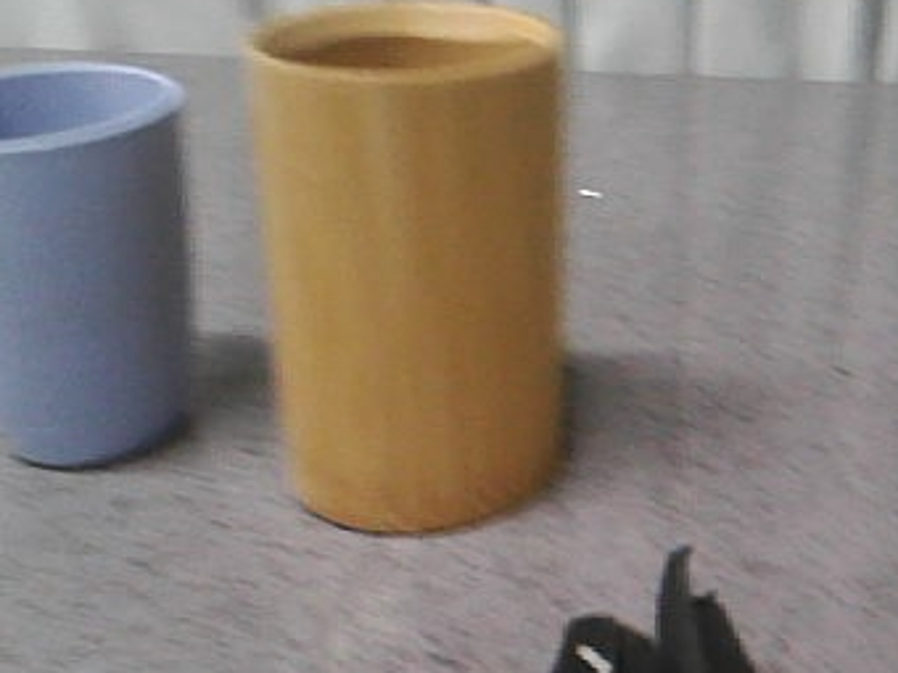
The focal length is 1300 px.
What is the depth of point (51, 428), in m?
0.38
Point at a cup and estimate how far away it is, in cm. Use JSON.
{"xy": [43, 228], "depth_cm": 34.5}
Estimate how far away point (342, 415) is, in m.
0.34
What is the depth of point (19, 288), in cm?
35.2
